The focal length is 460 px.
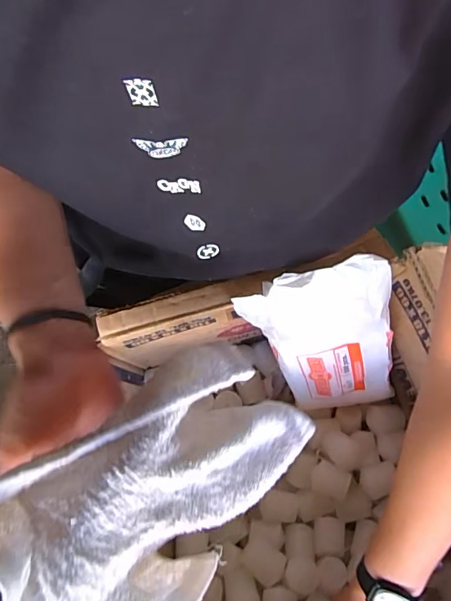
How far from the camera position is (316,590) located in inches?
20.25

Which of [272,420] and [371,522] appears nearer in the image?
[272,420]

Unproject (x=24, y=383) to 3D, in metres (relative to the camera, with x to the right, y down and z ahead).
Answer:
(-0.128, 0.053, 0.299)

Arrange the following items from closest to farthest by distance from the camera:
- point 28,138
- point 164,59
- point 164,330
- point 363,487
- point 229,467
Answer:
point 164,59
point 28,138
point 229,467
point 164,330
point 363,487

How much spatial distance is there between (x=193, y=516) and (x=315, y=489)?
33.0 centimetres

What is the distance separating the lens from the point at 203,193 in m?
0.289

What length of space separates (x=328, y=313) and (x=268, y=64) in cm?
29.5

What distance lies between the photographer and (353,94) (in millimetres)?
207

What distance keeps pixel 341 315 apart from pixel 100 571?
313 millimetres

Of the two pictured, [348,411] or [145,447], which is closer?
[145,447]

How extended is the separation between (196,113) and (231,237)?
0.130m

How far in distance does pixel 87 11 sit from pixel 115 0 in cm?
1.3

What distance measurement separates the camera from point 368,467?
576 mm

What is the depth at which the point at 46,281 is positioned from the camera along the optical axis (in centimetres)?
34.1

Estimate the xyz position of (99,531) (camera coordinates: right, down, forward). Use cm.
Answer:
(-6.4, 11.9, 23.7)

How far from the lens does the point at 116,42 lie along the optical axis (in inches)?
7.81

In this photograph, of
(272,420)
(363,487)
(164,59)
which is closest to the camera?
(164,59)

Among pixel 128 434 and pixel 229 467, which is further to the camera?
pixel 229 467

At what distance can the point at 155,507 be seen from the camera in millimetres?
262

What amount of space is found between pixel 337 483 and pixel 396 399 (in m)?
0.140

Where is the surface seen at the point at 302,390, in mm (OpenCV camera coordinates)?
(101, 117, 586)

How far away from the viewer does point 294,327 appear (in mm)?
468

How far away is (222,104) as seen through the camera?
219mm
